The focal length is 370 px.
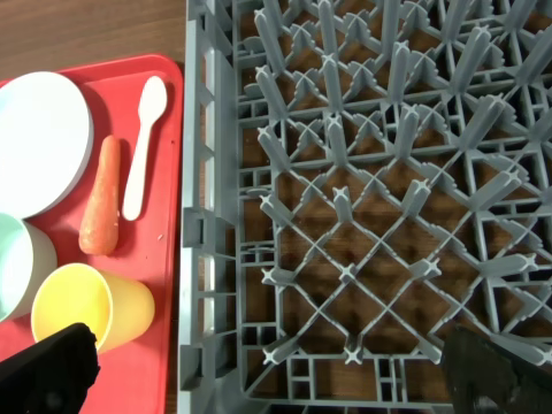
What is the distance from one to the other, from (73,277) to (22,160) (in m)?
0.22

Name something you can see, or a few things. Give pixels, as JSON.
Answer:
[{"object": "grey rack", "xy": [422, 173]}]

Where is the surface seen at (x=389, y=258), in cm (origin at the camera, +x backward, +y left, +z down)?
(-32.0, -9.6, 4.4)

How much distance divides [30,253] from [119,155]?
129mm

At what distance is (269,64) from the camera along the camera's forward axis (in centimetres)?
37.9

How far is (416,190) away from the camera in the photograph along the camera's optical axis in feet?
0.82

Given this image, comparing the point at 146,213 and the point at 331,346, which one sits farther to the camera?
the point at 146,213

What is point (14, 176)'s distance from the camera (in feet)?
1.43

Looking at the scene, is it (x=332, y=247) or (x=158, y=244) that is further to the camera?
(x=158, y=244)

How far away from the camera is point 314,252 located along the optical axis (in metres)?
0.33

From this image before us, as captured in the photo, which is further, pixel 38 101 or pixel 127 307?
pixel 38 101

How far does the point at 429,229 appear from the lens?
0.31 m

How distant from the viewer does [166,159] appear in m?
0.39

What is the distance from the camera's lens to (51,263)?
1.235ft

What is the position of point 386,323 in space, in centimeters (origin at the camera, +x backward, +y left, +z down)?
(-30.6, -9.0, 9.5)

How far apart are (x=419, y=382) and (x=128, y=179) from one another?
0.33 meters

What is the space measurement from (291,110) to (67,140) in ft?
0.88

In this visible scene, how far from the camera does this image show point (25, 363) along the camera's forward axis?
0.07 metres
